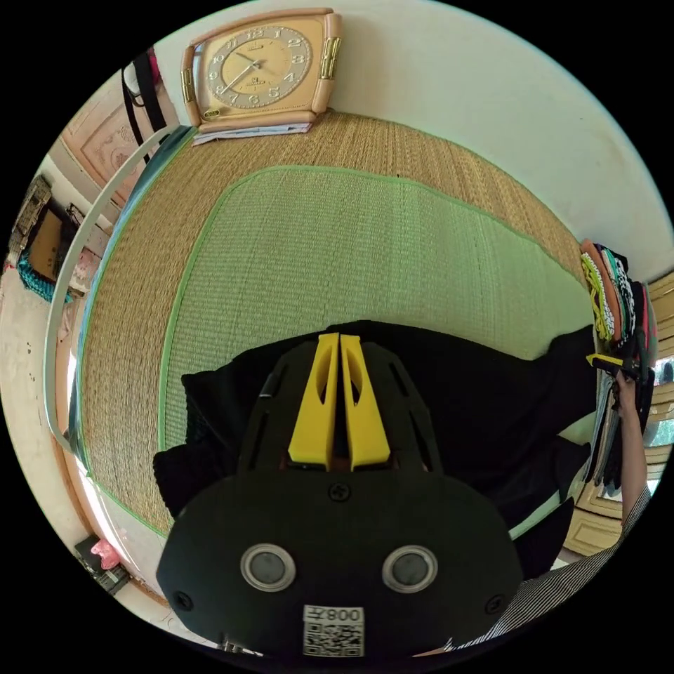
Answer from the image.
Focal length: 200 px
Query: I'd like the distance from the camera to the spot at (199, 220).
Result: That's 290 millimetres.
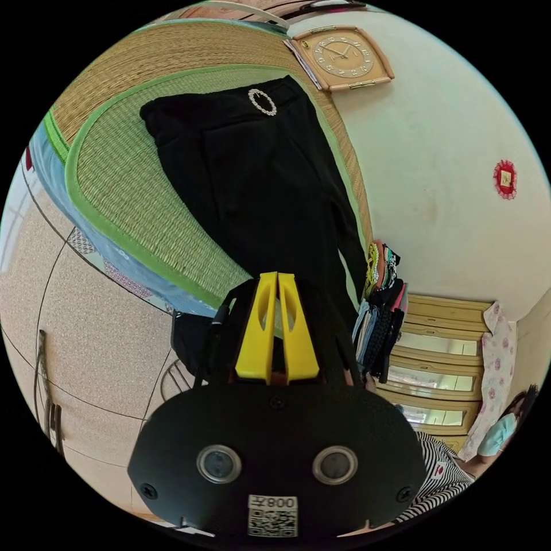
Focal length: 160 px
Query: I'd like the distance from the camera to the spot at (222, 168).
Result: That's 210 millimetres.
